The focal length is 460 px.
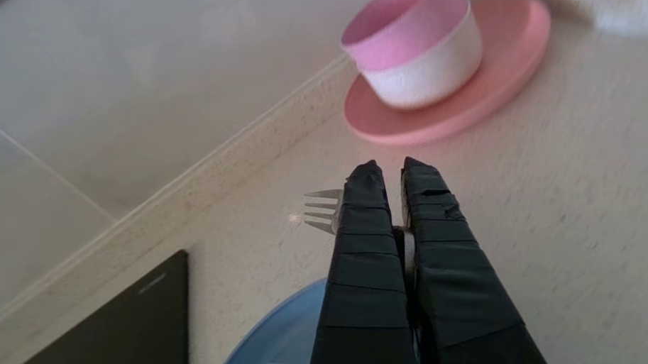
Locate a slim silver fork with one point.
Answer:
[331,219]

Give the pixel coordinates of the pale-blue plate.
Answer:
(279,337)

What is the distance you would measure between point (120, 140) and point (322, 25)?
0.789 ft

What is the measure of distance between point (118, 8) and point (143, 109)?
9.7cm

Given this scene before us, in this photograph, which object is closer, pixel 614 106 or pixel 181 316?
pixel 614 106

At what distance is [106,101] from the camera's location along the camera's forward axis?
47.1 centimetres

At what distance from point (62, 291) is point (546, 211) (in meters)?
0.514

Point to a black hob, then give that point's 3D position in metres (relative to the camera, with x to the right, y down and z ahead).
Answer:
[81,358], at (-0.225, 0.165, 0.440)

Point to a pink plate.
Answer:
[471, 99]

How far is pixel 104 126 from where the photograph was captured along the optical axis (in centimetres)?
48.2

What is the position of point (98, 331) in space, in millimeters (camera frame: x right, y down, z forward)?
(-218, 145, 457)

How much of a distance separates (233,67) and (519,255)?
35.2 cm

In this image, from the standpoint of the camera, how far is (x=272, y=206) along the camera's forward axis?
45.3 cm

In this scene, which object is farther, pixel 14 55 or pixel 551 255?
pixel 14 55

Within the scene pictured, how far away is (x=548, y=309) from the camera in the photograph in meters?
0.215

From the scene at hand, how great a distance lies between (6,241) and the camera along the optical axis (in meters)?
0.506

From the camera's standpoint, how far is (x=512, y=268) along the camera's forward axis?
9.48 inches

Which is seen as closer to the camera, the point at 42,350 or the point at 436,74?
the point at 436,74

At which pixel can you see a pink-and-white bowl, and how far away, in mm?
(418, 47), 331 mm

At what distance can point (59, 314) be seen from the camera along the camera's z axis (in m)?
0.533

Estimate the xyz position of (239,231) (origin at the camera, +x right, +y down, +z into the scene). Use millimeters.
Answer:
(-82, 48, 454)

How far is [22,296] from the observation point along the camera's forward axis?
0.536 meters
